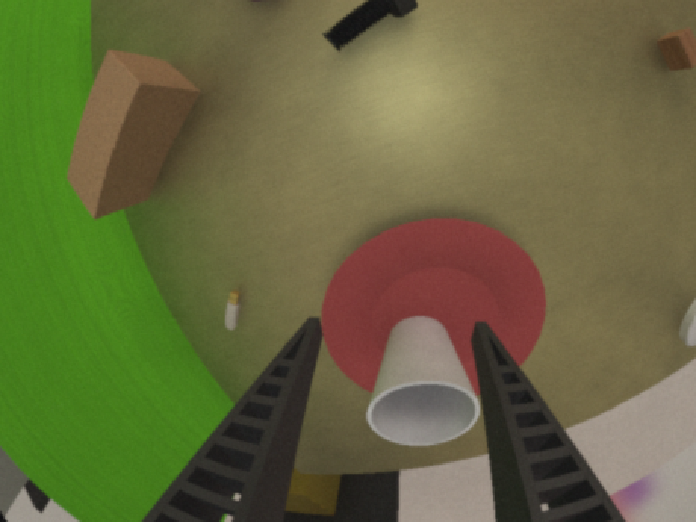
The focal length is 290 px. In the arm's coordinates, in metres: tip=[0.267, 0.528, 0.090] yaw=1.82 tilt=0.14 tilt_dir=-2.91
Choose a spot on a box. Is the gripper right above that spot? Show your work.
Box: pixel (127, 130)
Going straight down, the gripper lands at: (399, 241)
Error right in the picture ≈ -0.198 m
Error up in the picture ≈ 0.102 m
Picture right, in the arm's axes = (cos(yaw), sin(yaw)) = (cos(1.82), sin(1.82)) = (-0.247, 0.969)
Picture up, in the arm's axes = (-sin(yaw), cos(yaw)) = (-0.969, -0.247)
Move = error right × picture right + error up × picture up = -0.198 × (-0.247, 0.969) + 0.102 × (-0.969, -0.247) = (-0.050, -0.217) m
New position = tip + move = (0.267, 0.528) + (-0.050, -0.217) = (0.217, 0.311) m
Length of the move = √((-0.050)² + (-0.217)²) = 0.223 m
Lined up (within 0.02 m)? 0.223 ≥ 0.02, so no
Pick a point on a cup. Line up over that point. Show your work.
Cup: pixel (421, 404)
Going straight down, the gripper lands at: (399, 241)
Error right in the picture ≈ 0.023 m
Error up in the picture ≈ -0.130 m
Picture right, in the arm's axes = (cos(yaw), sin(yaw)) = (cos(1.82), sin(1.82)) = (-0.247, 0.969)
Picture up, in the arm's axes = (-sin(yaw), cos(yaw)) = (-0.969, -0.247)
Move = error right × picture right + error up × picture up = 0.023 × (-0.247, 0.969) + (-0.130) × (-0.969, -0.247) = (0.120, 0.054) m
New position = tip + move = (0.267, 0.528) + (0.120, 0.054) = (0.387, 0.582) m
Length of the move = √(0.120² + 0.054²) = 0.132 m
Lined up already (within 0.02 m)? 0.132 ≥ 0.02, so no
